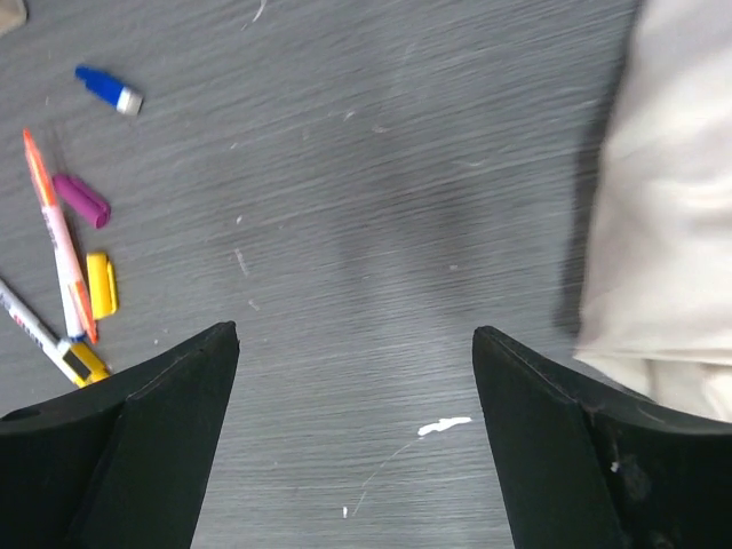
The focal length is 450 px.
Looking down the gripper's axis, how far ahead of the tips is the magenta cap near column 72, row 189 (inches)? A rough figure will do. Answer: I'd say 5 inches.
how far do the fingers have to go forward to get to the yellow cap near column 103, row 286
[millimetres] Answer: Approximately 97 millimetres.
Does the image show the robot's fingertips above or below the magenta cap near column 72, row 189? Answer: In the image, the robot's fingertips are below the magenta cap near column 72, row 189.
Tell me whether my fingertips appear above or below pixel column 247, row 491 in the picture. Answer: The fingertips appear above pixel column 247, row 491 in the picture.
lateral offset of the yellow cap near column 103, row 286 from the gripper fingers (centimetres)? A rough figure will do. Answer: 16 centimetres to the left, more or less.
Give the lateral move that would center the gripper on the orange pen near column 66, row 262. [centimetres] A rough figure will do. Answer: Around 18 centimetres to the left.
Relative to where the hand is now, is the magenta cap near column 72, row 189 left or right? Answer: Left, judging by the image.
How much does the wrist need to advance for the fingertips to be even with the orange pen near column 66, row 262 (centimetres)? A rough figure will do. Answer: It's 11 centimetres.
